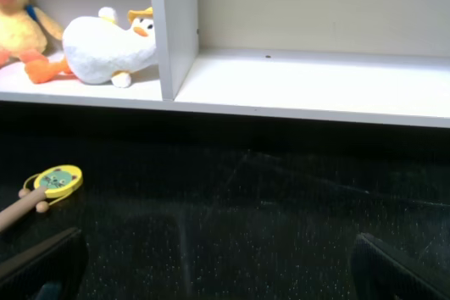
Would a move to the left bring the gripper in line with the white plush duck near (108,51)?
Yes.

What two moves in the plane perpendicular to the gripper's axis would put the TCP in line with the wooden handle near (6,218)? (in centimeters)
Left: 21.1 cm and down: 11.3 cm.

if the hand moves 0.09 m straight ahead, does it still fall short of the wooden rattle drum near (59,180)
Yes.

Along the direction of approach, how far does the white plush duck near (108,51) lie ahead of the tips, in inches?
About 9.7 in.

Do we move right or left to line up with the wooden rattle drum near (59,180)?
Left.

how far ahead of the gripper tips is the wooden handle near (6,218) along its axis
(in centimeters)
About 12.9 cm.

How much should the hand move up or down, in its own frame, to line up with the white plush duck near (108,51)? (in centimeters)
Up: 2.5 cm.

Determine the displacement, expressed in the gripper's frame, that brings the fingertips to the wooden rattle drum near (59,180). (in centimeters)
Left: 18.7 cm, down: 10.8 cm and forward: 18.7 cm.

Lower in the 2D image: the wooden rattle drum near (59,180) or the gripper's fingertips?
The gripper's fingertips.

